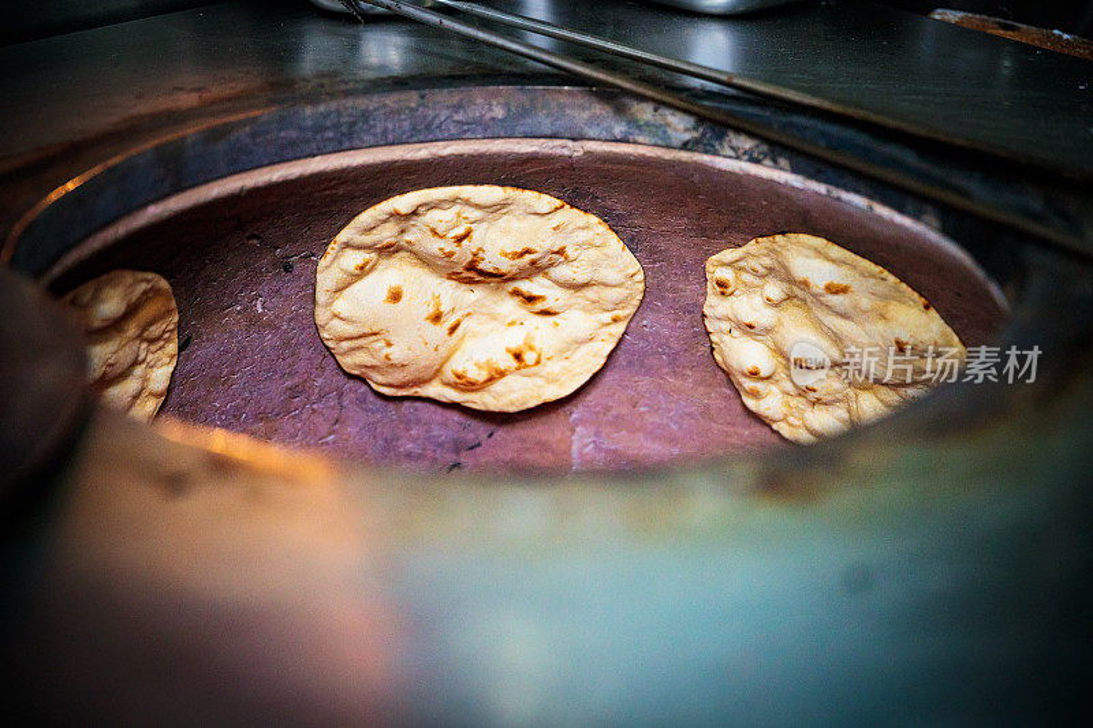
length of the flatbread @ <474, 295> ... 19 centimetres
